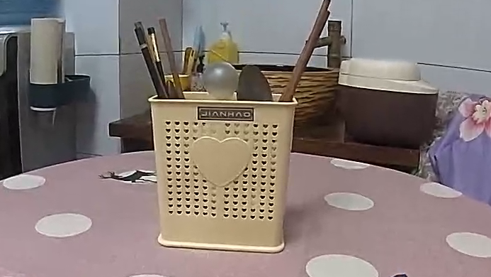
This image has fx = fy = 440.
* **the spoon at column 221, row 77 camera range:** 17.3in
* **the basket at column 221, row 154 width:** 5.1in
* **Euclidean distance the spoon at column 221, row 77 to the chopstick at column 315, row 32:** 4.4in
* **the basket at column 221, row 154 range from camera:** 16.5in
